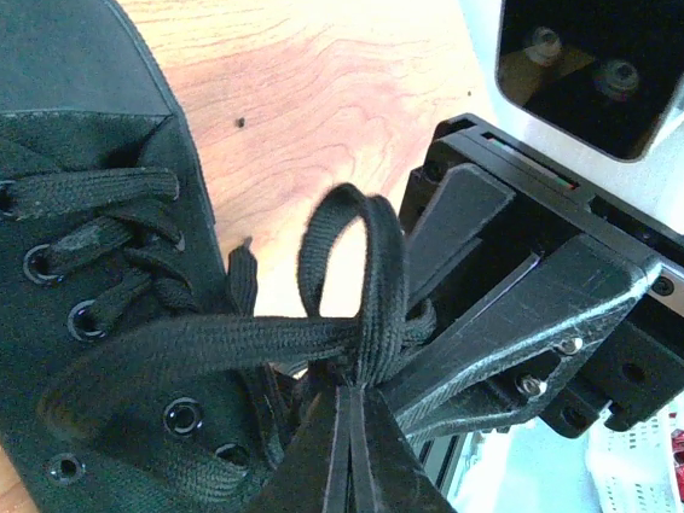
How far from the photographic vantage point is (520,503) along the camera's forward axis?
0.44m

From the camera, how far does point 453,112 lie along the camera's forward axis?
466 mm

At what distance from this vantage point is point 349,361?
0.10 m

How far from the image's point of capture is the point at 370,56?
0.34m

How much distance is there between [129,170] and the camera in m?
0.13

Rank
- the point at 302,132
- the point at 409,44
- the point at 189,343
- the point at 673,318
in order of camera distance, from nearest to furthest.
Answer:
1. the point at 189,343
2. the point at 673,318
3. the point at 302,132
4. the point at 409,44

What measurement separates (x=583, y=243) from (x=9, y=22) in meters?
0.15

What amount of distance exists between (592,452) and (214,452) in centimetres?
71.2

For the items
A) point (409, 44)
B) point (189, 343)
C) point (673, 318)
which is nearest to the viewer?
point (189, 343)

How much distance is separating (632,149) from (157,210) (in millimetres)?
120

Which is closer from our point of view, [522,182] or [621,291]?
[621,291]

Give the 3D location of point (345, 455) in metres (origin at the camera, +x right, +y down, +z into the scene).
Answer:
(0.000, 0.029, 0.068)

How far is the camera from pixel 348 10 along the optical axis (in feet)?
1.08

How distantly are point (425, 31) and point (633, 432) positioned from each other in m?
0.60

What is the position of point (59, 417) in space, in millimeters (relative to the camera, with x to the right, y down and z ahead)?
(-63, 36, 105)

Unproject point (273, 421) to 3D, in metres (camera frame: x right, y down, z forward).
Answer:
(-0.018, 0.044, 0.127)

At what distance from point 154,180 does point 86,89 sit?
28 millimetres

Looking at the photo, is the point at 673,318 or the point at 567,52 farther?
the point at 673,318

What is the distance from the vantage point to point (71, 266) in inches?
4.38

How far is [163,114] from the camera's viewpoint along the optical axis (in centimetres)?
14.3

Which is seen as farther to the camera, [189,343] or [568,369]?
[568,369]

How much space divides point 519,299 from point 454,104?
40.6cm

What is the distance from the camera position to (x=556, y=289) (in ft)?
0.36
